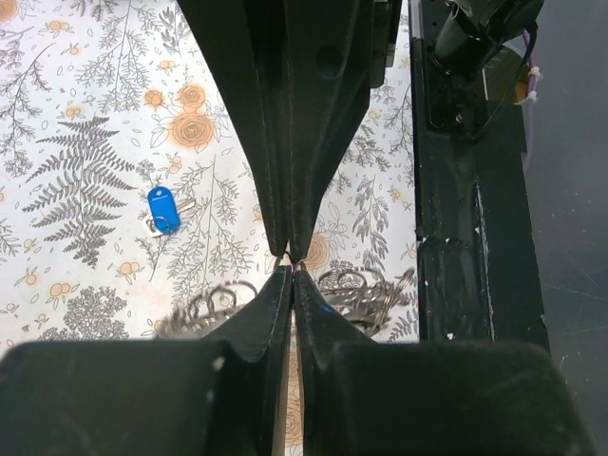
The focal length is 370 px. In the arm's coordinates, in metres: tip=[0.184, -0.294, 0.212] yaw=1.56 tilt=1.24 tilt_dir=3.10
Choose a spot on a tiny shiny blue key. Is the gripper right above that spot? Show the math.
Tiny shiny blue key: pixel (163, 209)
Where the gripper would land: (274, 328)
Offset right in the picture ≈ -0.106 m
Offset up in the picture ≈ 0.105 m
Picture right, in the arm's axes = (cos(yaw), sin(yaw)) = (cos(1.56), sin(1.56)) = (0.011, 1.000)
Picture up, in the arm's axes = (-sin(yaw), cos(yaw)) = (-1.000, 0.011)
Move = offset right * picture right + offset up * picture up = -0.106 * (0.011, 1.000) + 0.105 * (-1.000, 0.011) = (-0.106, -0.105) m
Target = tip + move = (0.184, -0.294) + (-0.106, -0.105) = (0.078, -0.399) m
Length of the move = sqrt((-0.106)^2 + (-0.105)^2) = 0.149 m
Lined up (within 0.02 m)? 0.149 >= 0.02, so no
